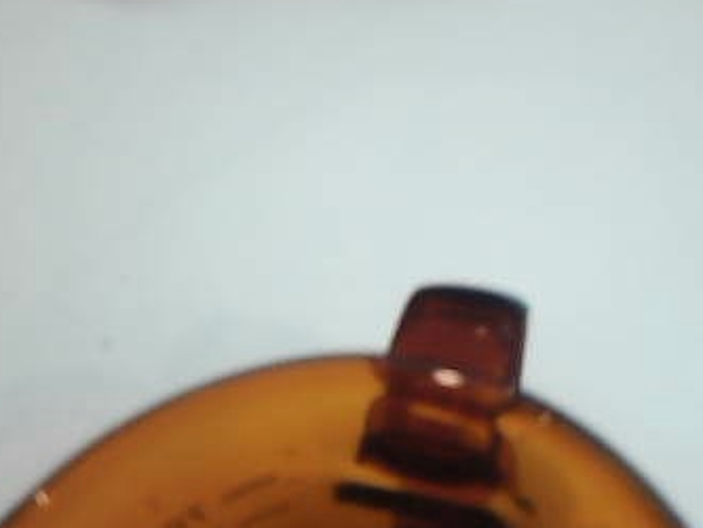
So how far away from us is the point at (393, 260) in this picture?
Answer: about 15.8 centimeters
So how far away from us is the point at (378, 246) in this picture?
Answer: about 16.0 centimeters
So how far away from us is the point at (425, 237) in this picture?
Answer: about 16.0 centimeters
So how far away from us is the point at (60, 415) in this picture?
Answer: about 14.8 centimeters
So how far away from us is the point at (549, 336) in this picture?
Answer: about 14.7 centimeters
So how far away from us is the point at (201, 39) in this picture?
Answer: about 19.1 centimeters
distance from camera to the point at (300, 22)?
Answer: about 19.2 centimeters
